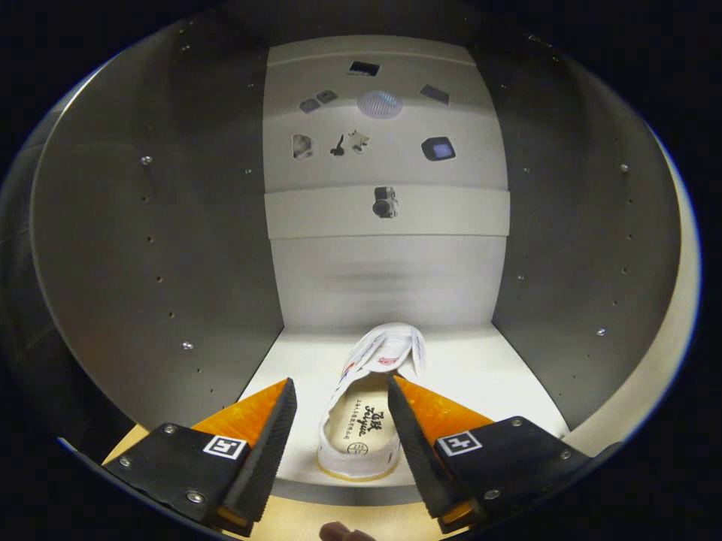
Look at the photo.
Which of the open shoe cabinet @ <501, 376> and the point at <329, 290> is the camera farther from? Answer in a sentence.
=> Of the open shoe cabinet @ <501, 376> and the point at <329, 290>, the more remote from the camera is the point at <329, 290>.
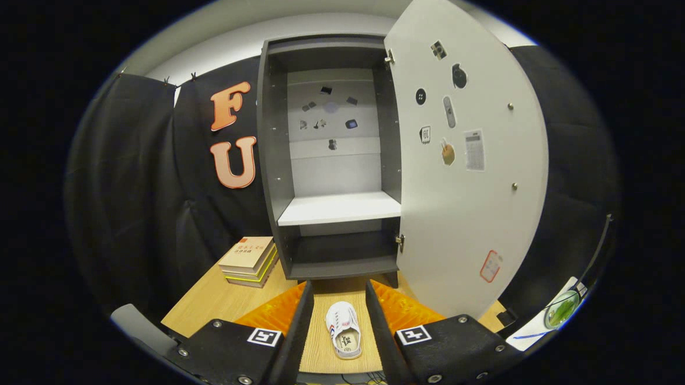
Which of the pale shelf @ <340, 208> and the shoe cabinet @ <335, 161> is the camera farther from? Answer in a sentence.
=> Of the pale shelf @ <340, 208> and the shoe cabinet @ <335, 161>, the more remote from the camera is the shoe cabinet.
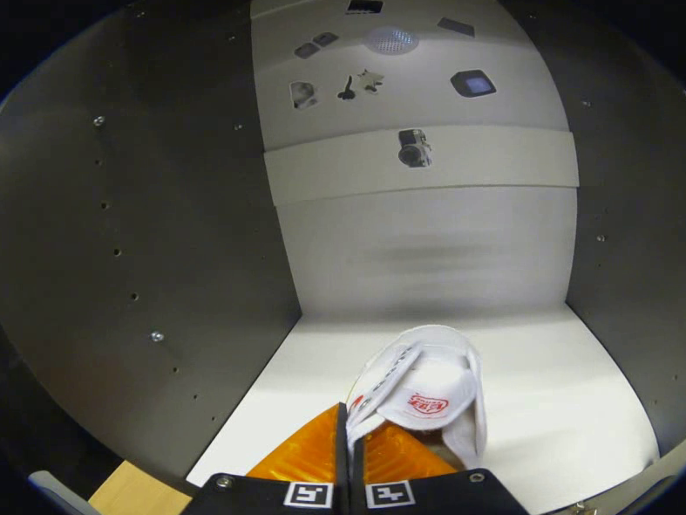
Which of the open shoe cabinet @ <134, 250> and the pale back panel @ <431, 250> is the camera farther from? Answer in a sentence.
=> Of the open shoe cabinet @ <134, 250> and the pale back panel @ <431, 250>, the more remote from the camera is the pale back panel.
